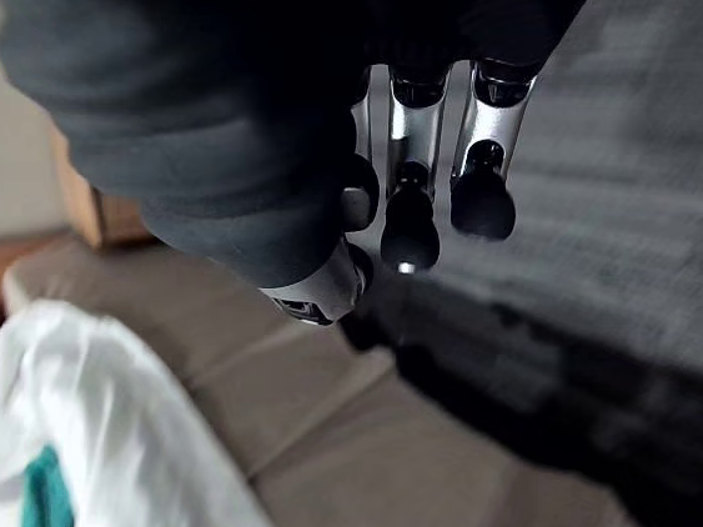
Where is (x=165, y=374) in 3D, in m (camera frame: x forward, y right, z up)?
(0.554, -0.274, -0.163)

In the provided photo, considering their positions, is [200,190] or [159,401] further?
[159,401]

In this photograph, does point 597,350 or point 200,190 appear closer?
point 200,190

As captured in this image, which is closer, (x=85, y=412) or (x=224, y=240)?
(x=224, y=240)

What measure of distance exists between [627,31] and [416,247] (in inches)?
22.27

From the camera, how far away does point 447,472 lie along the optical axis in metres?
0.452

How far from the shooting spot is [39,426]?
0.532 meters

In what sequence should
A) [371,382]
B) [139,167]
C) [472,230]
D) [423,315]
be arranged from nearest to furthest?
1. [139,167]
2. [472,230]
3. [371,382]
4. [423,315]

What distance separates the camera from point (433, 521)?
39.9 centimetres

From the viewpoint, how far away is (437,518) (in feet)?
1.318

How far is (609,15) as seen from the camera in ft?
1.566

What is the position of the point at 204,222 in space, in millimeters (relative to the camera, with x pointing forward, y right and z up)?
(69, -27, 7)

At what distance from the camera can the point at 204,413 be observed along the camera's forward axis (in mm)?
538

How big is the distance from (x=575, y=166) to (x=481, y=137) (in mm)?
538

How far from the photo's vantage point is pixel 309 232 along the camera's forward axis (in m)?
0.074

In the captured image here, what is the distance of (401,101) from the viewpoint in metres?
0.109

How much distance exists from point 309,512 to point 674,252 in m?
0.567

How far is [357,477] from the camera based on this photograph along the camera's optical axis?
44.5 centimetres

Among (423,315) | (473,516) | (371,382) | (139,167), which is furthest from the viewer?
(423,315)

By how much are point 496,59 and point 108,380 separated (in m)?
0.629

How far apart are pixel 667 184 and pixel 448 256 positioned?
346 millimetres

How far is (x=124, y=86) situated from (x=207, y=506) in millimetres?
469

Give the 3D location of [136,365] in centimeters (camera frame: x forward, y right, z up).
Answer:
(56.2, -32.0, -15.2)
